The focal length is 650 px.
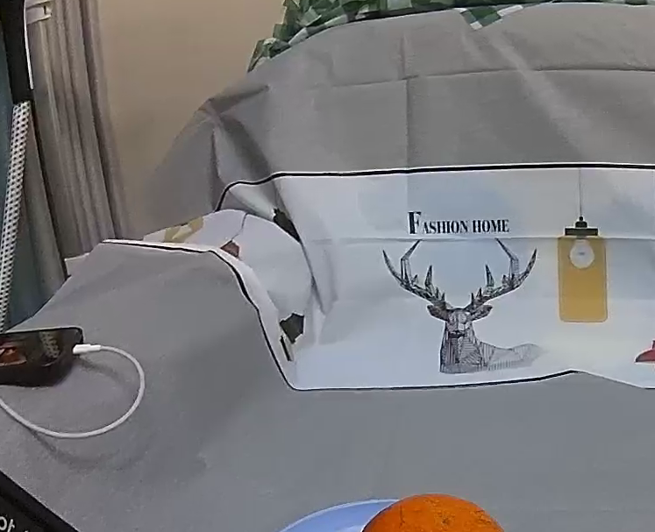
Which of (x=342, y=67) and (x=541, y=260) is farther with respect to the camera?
(x=342, y=67)

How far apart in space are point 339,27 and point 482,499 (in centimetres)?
67.3

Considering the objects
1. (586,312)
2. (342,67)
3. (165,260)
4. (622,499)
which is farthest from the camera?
(342,67)

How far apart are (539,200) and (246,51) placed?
576 millimetres

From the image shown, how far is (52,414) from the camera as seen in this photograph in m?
0.450

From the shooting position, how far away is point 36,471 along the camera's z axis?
16.20 inches

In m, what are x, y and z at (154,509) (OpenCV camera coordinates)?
(-0.140, 0.182, 0.475)

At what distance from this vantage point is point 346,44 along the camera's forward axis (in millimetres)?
878

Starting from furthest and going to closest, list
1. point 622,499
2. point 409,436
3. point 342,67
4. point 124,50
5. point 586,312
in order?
point 124,50 → point 342,67 → point 586,312 → point 409,436 → point 622,499

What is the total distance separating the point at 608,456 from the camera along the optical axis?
0.537m

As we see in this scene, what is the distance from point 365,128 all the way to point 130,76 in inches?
22.65

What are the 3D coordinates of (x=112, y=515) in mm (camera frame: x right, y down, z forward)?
(-163, 173, 439)

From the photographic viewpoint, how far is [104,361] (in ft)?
1.688

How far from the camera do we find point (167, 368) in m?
0.566

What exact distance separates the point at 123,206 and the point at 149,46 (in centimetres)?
31.4

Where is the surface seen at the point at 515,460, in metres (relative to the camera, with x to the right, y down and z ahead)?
(0.169, 0.174, 0.557)

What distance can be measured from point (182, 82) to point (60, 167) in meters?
0.276

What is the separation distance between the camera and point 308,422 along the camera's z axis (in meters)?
0.668

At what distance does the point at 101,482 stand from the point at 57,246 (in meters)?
0.717

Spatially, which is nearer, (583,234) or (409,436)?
(409,436)

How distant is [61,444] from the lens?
438mm

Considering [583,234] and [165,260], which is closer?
[165,260]

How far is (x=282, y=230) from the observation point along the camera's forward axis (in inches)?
33.29
